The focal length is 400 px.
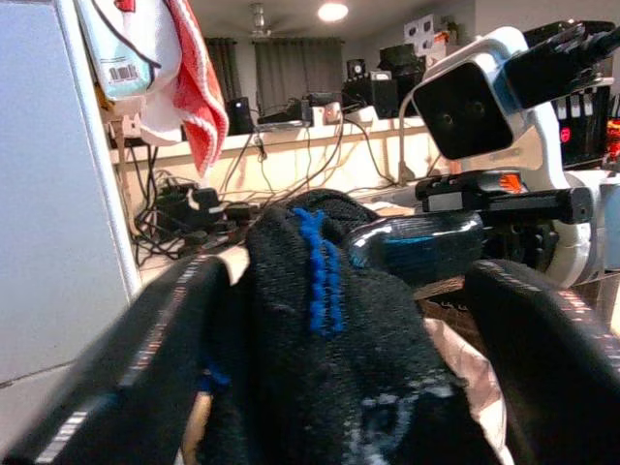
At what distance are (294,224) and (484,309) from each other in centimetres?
5.0

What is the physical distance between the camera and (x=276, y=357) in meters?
0.078

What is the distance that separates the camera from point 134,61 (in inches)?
15.08

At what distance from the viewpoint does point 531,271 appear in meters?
0.087

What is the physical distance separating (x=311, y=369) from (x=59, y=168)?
0.297 meters

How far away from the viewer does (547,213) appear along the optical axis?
0.148 meters

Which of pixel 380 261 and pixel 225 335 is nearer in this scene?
pixel 225 335

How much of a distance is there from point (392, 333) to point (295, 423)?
2.8 cm

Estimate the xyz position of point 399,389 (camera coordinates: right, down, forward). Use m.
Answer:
(0.017, 0.030, 0.077)

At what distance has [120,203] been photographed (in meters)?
0.322

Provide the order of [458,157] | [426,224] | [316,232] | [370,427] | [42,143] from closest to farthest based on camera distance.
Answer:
[370,427], [316,232], [426,224], [458,157], [42,143]

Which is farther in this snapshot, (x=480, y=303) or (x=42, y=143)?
(x=42, y=143)

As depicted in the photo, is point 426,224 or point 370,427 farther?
point 426,224

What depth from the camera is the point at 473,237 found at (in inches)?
5.59

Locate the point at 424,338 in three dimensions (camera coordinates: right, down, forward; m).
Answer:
(0.025, 0.023, 0.089)

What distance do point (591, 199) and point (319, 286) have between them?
13.3 centimetres

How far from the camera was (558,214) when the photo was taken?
147 millimetres

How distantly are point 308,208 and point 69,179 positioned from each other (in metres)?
0.255

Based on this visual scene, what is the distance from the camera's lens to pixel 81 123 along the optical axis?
0.970 ft

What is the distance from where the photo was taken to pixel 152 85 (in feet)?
1.336

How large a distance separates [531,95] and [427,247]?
0.080 metres

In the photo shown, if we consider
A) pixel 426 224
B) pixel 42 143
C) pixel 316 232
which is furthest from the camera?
pixel 42 143

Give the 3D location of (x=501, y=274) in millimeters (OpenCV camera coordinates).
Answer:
(42, 9, 88)
